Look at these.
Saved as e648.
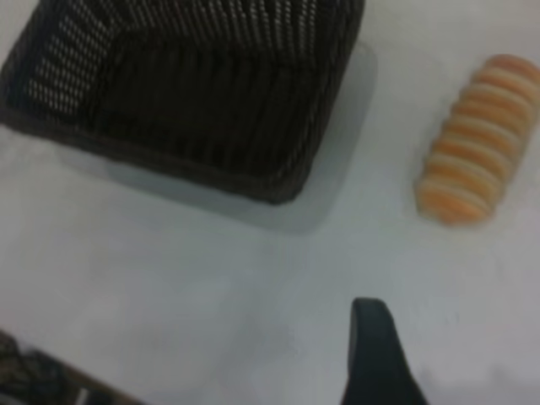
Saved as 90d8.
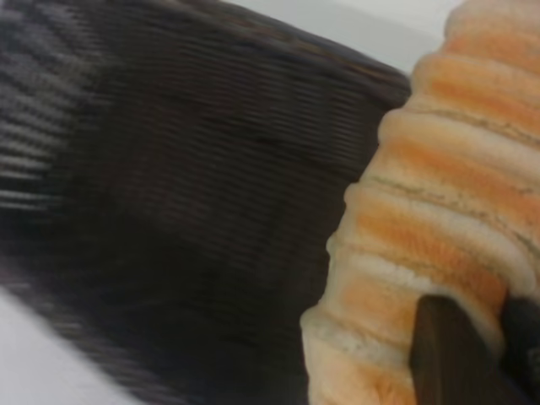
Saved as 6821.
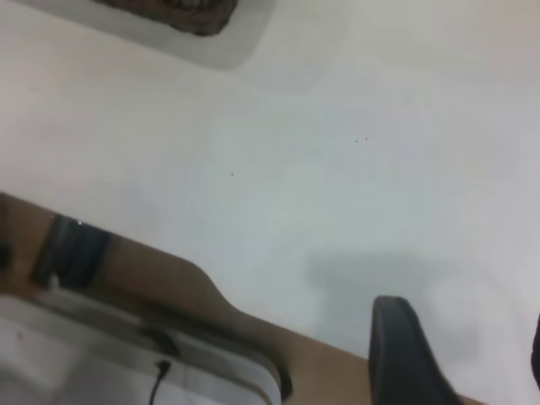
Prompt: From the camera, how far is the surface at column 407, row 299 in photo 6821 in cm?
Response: 43 cm

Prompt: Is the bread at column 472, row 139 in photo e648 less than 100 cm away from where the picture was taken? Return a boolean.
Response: true

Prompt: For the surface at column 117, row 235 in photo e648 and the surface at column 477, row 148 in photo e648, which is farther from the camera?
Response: the surface at column 117, row 235 in photo e648

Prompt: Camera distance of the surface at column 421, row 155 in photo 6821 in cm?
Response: 44 cm

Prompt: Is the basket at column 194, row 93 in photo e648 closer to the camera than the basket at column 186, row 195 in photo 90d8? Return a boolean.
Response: false

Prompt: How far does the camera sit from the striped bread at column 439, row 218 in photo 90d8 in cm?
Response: 12 cm

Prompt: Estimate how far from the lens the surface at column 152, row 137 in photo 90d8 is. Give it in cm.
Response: 38 cm

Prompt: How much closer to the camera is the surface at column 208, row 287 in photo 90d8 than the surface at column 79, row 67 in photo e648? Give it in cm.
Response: 16 cm

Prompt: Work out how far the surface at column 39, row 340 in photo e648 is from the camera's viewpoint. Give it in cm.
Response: 48 cm

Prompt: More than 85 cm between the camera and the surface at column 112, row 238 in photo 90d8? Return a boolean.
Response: false

